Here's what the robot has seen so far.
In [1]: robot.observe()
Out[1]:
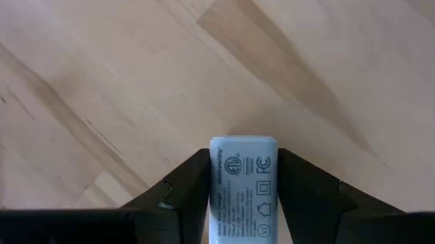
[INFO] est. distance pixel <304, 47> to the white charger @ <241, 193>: 85 mm.
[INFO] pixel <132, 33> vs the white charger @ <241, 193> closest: The white charger @ <241, 193>.
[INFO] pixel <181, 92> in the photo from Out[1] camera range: 137 mm.
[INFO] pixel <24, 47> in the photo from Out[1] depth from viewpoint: 147 mm.
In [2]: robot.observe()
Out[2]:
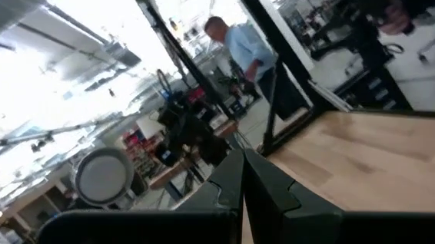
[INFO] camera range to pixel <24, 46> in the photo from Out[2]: 3274 mm.
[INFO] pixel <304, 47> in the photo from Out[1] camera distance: 131 mm.
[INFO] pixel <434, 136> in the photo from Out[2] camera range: 372 mm.
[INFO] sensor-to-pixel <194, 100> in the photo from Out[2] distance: 639 mm.
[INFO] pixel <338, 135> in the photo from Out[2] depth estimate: 582 mm.
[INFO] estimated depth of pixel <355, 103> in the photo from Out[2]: 761 mm.
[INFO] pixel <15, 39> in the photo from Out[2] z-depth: 3122 mm.
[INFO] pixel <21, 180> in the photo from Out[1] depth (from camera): 145 mm.
